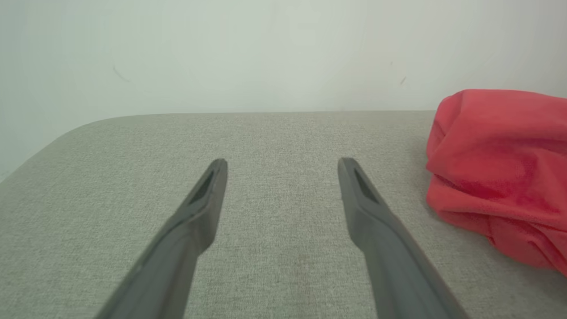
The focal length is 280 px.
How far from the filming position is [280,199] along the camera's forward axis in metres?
0.253

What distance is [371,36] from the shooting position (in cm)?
52.6

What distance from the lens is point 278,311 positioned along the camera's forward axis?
6.95 inches

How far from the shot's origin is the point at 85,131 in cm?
39.5

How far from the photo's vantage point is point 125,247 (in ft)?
0.702

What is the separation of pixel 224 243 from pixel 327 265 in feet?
0.264

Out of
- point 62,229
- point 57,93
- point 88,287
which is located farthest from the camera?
point 57,93

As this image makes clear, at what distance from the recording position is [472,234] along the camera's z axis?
8.70 inches

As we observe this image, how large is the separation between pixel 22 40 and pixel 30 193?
419 millimetres

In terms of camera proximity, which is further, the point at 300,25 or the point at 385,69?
the point at 385,69

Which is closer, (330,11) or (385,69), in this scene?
(330,11)

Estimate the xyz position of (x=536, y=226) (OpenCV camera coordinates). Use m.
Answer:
(0.166, 0.044, 0.177)

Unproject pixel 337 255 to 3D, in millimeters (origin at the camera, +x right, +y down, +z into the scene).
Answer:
(40, 72, 207)

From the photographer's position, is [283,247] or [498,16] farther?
[498,16]

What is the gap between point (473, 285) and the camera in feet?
0.619

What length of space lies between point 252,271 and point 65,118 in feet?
2.057

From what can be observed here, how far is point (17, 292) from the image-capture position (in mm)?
187

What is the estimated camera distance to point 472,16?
51.3cm

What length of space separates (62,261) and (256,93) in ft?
1.457

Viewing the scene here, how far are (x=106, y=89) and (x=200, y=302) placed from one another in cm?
54.7

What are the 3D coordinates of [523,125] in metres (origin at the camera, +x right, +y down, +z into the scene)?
(0.174, -0.025, 0.197)

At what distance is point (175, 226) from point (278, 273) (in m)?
0.137

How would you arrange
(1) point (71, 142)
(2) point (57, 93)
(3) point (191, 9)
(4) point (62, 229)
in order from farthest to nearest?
1. (2) point (57, 93)
2. (3) point (191, 9)
3. (1) point (71, 142)
4. (4) point (62, 229)
